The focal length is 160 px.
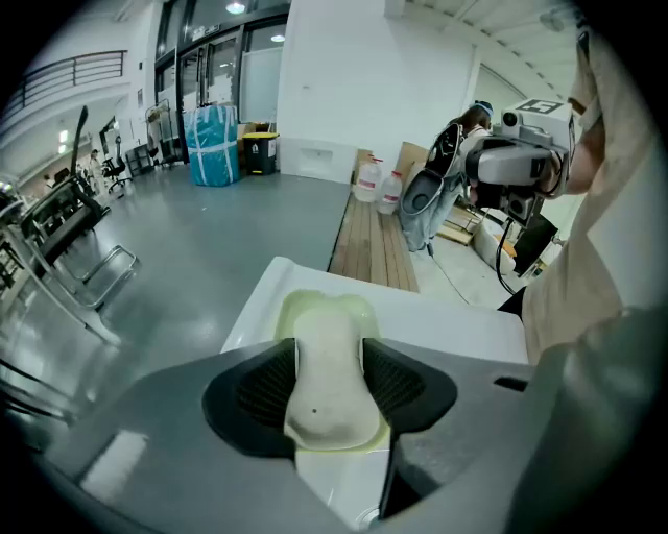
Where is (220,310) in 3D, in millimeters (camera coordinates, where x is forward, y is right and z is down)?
(593, -482, 203)

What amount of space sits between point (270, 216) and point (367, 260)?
2.717 ft

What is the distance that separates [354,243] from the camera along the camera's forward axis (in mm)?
1230

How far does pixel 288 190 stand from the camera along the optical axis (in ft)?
5.278

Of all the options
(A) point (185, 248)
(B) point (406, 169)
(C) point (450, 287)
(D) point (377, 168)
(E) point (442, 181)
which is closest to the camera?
(A) point (185, 248)

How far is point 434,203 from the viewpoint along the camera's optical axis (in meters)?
1.368

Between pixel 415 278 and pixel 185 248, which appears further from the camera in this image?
pixel 415 278

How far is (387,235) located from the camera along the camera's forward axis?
1585mm

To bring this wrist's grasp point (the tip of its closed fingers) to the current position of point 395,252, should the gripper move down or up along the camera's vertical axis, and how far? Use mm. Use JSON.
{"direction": "up", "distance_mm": 156}

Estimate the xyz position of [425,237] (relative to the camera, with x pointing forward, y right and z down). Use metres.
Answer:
(1.594, 1.046, -0.298)

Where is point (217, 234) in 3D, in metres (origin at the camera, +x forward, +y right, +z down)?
(0.937, -0.778, -0.205)

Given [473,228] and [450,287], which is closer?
[450,287]

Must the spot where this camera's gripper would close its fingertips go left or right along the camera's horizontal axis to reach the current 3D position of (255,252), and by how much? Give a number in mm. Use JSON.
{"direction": "left", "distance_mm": 455}

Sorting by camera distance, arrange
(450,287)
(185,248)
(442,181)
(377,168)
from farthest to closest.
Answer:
1. (377,168)
2. (450,287)
3. (442,181)
4. (185,248)

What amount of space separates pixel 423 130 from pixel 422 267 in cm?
174.5

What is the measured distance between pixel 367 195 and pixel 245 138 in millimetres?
1709

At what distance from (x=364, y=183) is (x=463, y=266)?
1620 millimetres

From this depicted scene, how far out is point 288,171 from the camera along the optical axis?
2.017 metres

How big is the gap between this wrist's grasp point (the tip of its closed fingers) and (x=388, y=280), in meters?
1.071

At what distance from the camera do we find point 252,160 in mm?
1720

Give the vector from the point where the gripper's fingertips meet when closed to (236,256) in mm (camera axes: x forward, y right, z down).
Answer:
(719, -553, -99)

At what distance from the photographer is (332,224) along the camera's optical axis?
1.236 metres

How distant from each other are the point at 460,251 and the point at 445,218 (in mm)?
738

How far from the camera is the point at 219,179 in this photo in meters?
1.452

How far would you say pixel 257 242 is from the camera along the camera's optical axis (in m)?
0.945

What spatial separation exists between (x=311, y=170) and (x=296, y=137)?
1.720 feet

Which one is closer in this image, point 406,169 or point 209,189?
point 209,189
